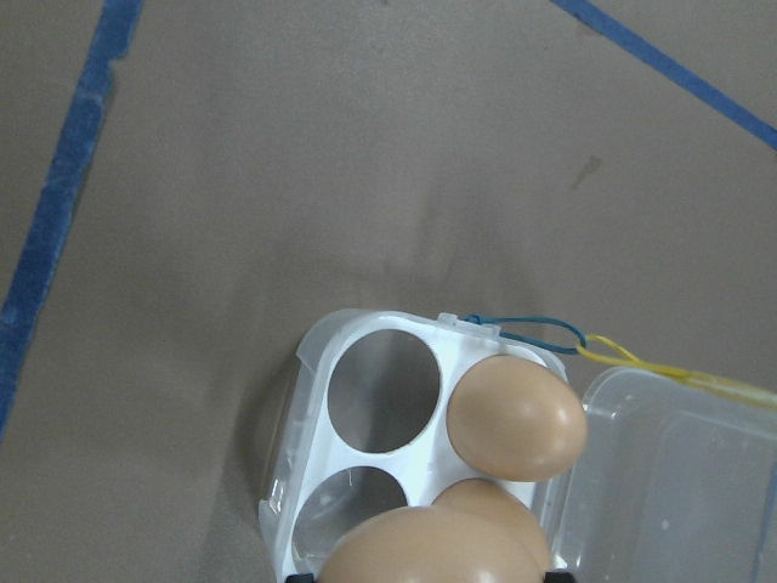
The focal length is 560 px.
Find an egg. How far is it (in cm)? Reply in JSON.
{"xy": [516, 419], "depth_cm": 19.0}
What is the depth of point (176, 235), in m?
0.189
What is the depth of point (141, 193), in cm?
18.3
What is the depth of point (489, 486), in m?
0.206
